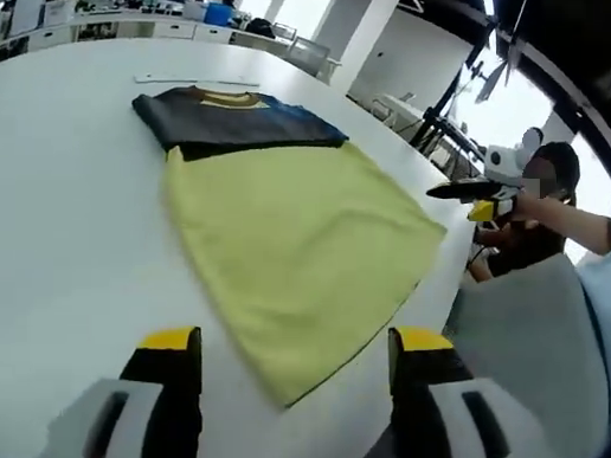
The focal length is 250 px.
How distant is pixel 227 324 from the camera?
0.458 ft

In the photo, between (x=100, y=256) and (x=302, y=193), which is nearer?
(x=100, y=256)

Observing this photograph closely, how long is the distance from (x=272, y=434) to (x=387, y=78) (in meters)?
5.263

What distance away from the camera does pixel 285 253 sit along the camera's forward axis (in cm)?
19.9

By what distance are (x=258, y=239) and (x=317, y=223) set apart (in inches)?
2.73

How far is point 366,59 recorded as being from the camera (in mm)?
4086

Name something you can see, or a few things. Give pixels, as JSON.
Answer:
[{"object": "counter", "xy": [32, 219]}]

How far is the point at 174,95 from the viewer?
0.966ft

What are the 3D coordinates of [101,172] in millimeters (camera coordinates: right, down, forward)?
(-182, -50, 164)

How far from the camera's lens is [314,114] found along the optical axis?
46.5cm

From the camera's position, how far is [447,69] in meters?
3.356

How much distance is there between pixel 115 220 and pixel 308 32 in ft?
18.820

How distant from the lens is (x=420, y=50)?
3.466 m

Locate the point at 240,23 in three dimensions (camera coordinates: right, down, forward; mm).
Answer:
(-626, -2099, 1835)

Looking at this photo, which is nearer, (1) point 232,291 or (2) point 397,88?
(1) point 232,291

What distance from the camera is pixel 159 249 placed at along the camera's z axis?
0.150 meters

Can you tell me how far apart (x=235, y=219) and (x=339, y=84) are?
14.990ft

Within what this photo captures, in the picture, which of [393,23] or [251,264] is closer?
[251,264]
